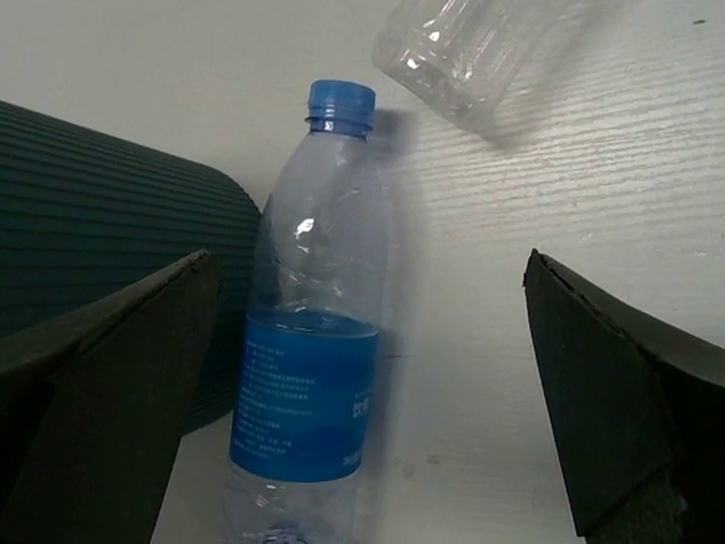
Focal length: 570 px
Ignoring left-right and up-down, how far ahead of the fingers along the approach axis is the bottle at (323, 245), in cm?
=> Around 6.8cm
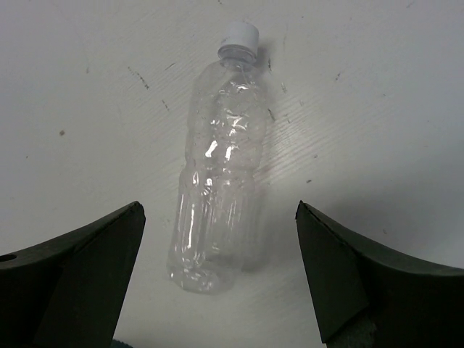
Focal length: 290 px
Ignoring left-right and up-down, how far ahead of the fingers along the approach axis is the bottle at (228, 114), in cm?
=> Around 12.3cm
